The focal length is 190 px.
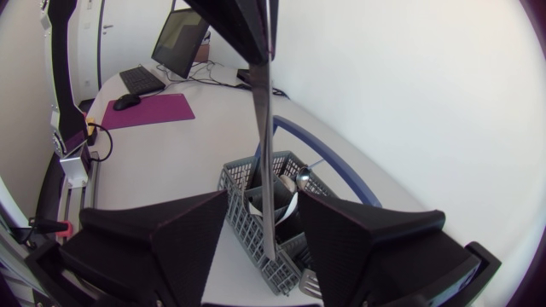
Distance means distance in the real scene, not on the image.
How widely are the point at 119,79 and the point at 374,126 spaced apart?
51.10 inches

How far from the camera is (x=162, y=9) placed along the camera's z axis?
1741mm

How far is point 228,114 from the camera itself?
72.8cm

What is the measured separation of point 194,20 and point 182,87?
359 mm

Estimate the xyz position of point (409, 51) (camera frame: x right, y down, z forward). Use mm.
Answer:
(520, -334, 498)

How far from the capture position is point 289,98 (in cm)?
106.6

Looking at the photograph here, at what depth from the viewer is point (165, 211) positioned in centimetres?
6.1

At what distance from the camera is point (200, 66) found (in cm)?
127.4

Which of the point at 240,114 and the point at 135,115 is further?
the point at 240,114

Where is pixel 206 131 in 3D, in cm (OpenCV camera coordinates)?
(-18.9, -3.9, 60.0)

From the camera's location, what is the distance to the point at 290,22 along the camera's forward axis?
3.139 feet

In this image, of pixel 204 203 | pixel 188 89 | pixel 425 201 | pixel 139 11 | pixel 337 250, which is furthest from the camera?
pixel 139 11

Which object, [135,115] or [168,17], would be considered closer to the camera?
[135,115]

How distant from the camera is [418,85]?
502mm

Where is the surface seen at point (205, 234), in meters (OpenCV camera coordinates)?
(-0.028, 0.042, 0.079)

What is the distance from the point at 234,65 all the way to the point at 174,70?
0.79 meters

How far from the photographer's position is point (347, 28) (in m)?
0.69

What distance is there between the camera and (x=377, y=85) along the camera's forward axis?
642 mm

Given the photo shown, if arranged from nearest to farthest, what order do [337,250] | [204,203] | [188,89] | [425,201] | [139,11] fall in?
1. [337,250]
2. [204,203]
3. [425,201]
4. [188,89]
5. [139,11]

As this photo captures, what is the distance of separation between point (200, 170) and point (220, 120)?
0.27 m

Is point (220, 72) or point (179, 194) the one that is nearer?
point (179, 194)

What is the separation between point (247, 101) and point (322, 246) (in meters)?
0.86

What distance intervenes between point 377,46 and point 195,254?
83.2 centimetres
